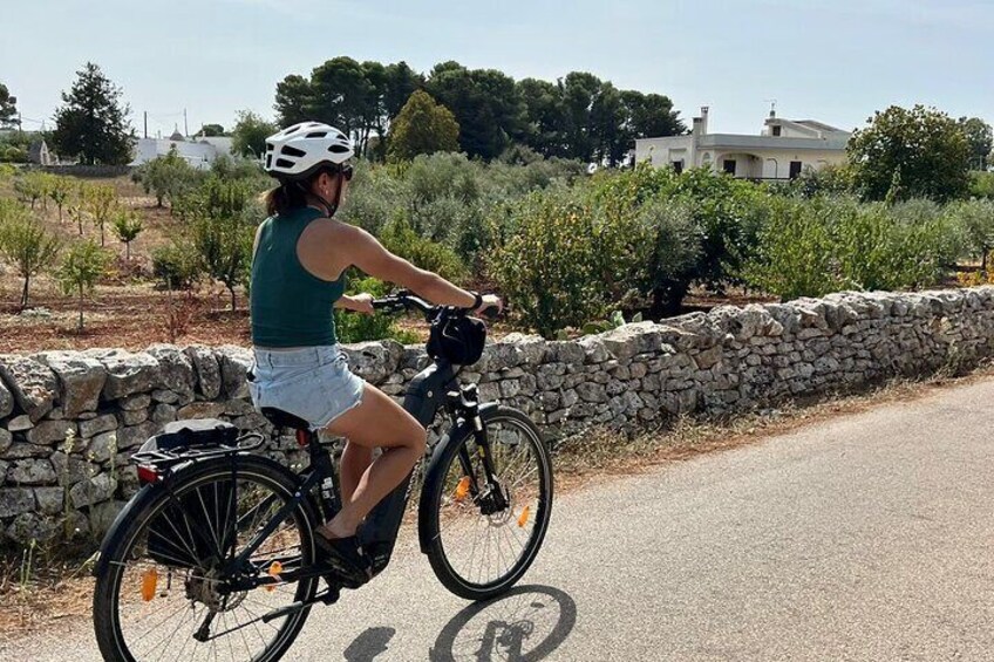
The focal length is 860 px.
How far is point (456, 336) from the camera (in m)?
3.803
